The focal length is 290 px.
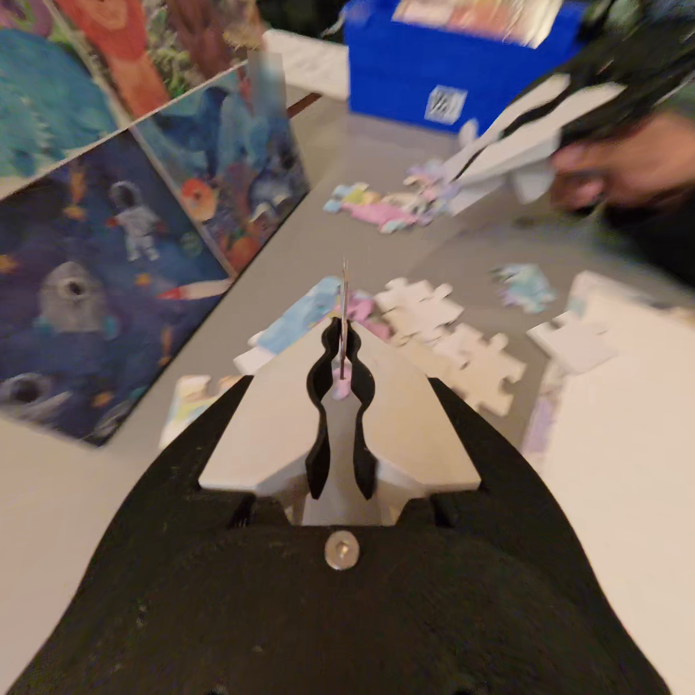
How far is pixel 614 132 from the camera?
0.21 metres

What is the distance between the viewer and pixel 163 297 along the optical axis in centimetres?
19.4

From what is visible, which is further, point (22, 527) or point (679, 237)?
point (679, 237)

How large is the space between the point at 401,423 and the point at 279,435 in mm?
32

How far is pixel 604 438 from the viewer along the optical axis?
19.1cm

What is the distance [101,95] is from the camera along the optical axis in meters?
0.15

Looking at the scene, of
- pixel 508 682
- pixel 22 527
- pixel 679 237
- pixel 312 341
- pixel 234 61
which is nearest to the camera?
pixel 508 682

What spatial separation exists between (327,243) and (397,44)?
0.924ft

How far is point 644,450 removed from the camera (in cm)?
18.8

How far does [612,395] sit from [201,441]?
26.1 centimetres

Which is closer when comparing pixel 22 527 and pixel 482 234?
pixel 22 527

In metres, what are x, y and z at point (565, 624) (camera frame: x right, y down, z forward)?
(0.031, 0.040, 0.042)

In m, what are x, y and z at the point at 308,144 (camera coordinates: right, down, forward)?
(-0.050, -0.258, 0.377)

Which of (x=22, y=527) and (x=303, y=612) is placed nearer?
(x=303, y=612)

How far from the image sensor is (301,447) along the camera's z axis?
0.07 meters

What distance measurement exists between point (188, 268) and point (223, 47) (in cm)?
15.5

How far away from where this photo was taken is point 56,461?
0.17 metres

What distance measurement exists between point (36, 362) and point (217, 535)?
0.508ft

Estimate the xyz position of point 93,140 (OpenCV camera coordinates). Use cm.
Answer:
(-12.9, -10.5, 15.0)

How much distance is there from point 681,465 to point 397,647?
0.818 ft

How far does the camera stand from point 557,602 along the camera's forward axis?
4.4 cm

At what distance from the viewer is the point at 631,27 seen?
8.16 inches

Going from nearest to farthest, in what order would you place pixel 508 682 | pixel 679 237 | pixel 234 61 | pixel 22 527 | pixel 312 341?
1. pixel 508 682
2. pixel 312 341
3. pixel 22 527
4. pixel 234 61
5. pixel 679 237
